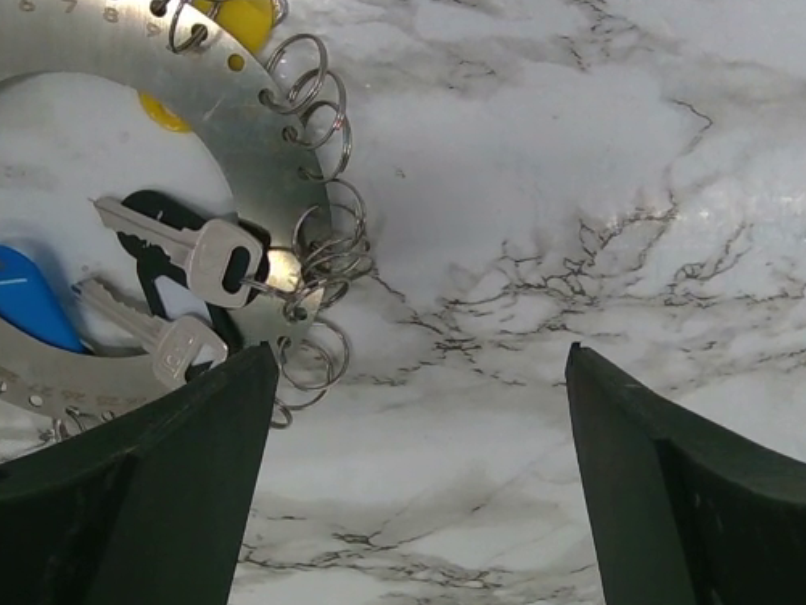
left/right shift for the silver key near [205, 250] = 6.5 centimeters to the left
claw tip to the yellow key near [246, 16] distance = 10.3 centimeters
estimated depth of the silver key near [205, 250] = 18.5 centimeters
